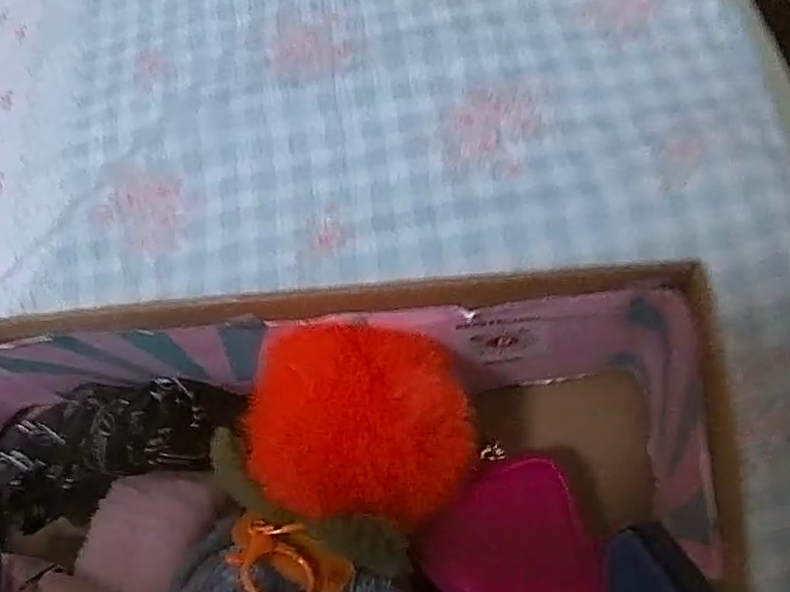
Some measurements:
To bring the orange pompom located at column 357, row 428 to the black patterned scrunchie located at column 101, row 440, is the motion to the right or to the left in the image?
Left.
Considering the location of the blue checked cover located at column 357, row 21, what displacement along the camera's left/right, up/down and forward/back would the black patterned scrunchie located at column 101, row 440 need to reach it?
100 mm right, 189 mm up, 72 mm forward.
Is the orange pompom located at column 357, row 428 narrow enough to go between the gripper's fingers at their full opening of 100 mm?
Yes.
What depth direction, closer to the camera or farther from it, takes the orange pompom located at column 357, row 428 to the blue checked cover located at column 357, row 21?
Farther.
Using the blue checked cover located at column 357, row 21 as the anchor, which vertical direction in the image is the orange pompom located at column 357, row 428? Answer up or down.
Down.
